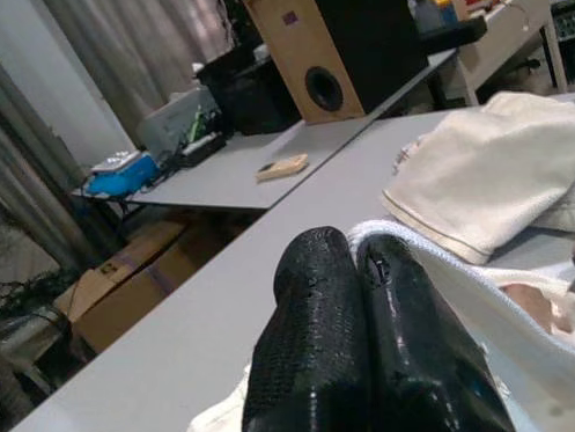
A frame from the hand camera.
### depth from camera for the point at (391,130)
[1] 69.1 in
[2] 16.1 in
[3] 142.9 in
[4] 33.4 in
[4]

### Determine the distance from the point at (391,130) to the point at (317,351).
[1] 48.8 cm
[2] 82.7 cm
[2]

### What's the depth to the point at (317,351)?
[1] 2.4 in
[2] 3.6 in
[1]

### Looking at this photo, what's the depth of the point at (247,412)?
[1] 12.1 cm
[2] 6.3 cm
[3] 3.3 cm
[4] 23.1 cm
[2]

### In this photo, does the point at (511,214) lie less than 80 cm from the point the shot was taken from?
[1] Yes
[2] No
[1]

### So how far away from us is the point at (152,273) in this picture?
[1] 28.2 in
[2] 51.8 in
[2]

